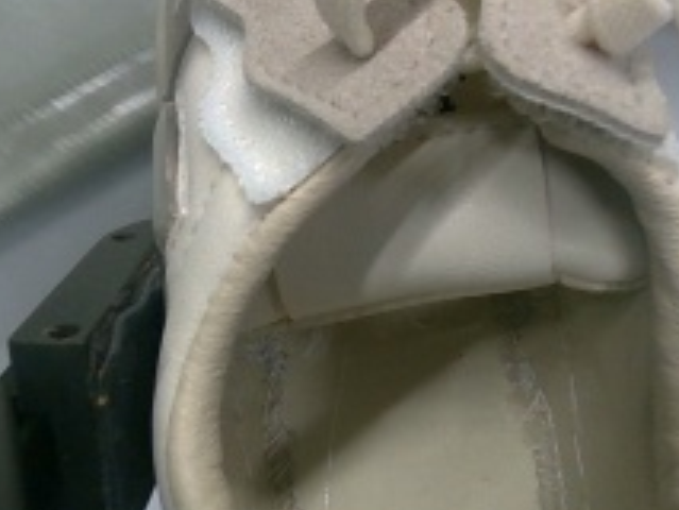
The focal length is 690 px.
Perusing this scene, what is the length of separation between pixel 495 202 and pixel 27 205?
131 millimetres

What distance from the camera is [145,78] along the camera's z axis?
17.7 centimetres

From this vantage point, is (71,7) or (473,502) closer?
(473,502)

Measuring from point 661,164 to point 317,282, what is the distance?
0.034 m

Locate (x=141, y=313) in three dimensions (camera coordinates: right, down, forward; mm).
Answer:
(-21, 6, 76)

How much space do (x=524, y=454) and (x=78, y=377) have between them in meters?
0.052

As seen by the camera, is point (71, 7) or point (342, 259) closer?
point (342, 259)

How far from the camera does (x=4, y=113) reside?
0.564 ft

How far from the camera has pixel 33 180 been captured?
0.535ft

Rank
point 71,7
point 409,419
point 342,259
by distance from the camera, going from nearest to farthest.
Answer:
point 342,259
point 409,419
point 71,7

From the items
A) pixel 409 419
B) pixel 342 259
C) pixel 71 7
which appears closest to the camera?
pixel 342 259

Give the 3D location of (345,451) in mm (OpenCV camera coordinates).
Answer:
(1, 24, 85)

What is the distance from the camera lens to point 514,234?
65mm

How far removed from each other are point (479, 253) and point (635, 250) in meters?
0.016

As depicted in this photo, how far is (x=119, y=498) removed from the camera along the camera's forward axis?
0.071 metres

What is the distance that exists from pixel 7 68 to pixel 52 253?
52mm

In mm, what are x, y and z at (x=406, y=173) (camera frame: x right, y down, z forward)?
(6, -8, 65)

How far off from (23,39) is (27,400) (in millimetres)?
141

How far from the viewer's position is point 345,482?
0.084 m

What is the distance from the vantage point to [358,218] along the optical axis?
0.065 metres

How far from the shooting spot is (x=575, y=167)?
66 mm

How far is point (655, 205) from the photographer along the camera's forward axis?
64 mm
